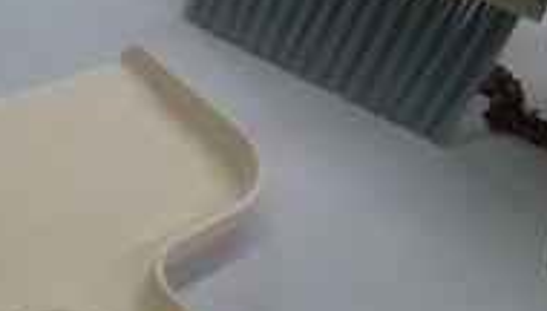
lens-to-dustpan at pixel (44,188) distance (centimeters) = 21.0
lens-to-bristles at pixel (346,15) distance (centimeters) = 30.5
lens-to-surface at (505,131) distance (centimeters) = 34.6
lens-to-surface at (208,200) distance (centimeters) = 23.2
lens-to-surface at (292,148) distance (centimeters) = 27.7
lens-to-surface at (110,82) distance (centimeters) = 26.1
